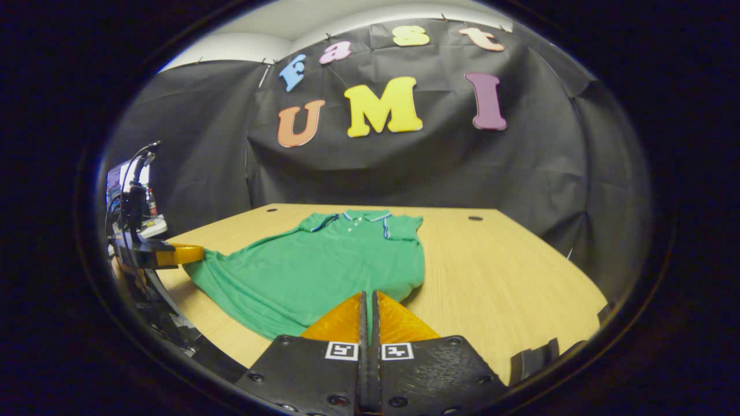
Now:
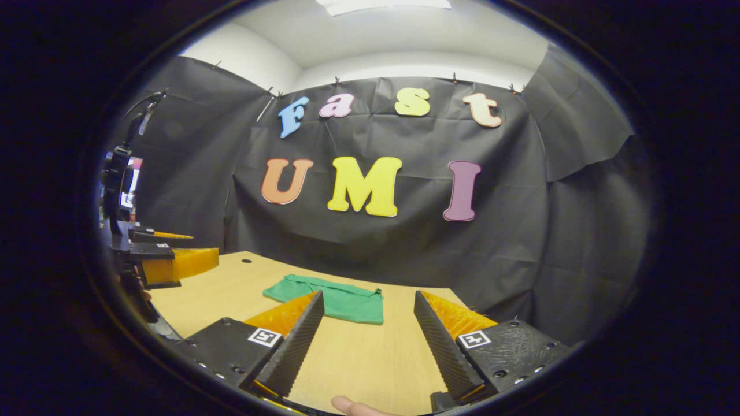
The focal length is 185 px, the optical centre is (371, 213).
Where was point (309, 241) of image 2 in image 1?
[335, 175]
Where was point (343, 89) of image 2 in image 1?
[337, 40]
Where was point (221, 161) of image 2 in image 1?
[231, 126]
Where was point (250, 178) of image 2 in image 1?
[264, 133]
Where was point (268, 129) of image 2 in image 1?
[272, 89]
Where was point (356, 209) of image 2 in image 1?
[378, 130]
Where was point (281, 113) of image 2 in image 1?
[281, 73]
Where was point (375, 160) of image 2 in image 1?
[387, 82]
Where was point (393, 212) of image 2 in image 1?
[418, 125]
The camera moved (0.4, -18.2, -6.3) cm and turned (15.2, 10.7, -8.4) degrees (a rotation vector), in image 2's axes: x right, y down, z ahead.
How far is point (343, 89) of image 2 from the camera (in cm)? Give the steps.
In image 1: (337, 40)
Lens distortion: too large to triangulate
Estimated depth ~ 100.4 cm
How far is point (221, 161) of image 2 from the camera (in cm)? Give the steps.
In image 1: (231, 126)
Lens distortion: too large to triangulate
Estimated depth ~ 83.0 cm
